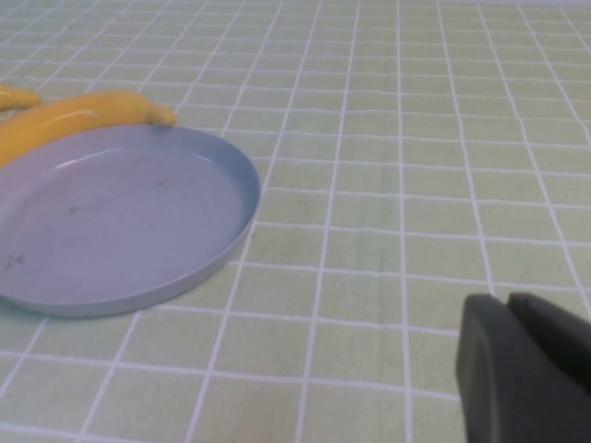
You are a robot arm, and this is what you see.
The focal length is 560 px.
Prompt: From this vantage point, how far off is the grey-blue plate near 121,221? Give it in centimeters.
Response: Looks like 38.1 centimeters.

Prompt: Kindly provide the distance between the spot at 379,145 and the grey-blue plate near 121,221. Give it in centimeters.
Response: roughly 21.8 centimeters

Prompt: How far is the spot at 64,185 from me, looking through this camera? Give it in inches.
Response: Depth: 16.1 inches.

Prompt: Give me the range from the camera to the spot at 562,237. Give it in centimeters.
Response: Its depth is about 37.2 centimeters.

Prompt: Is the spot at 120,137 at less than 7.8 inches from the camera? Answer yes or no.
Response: No.

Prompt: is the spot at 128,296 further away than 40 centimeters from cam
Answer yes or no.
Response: No.

